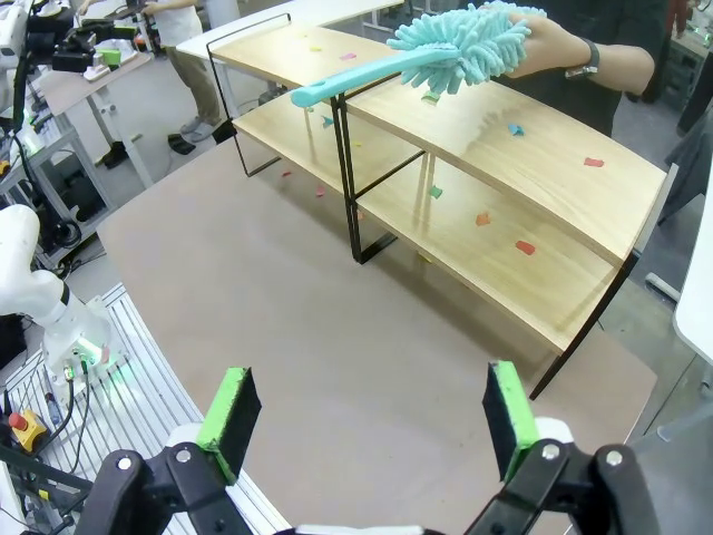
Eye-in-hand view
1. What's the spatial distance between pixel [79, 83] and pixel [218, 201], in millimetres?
Straight line: 1752 millimetres.
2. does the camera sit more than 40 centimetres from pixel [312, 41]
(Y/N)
Y
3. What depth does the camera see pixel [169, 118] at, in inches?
Roughly 120.9 inches from the viewpoint.
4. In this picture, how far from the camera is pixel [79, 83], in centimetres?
172.3 centimetres.
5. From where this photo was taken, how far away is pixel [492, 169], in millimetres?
Looks like 393 millimetres.
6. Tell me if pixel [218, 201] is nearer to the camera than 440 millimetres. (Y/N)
N
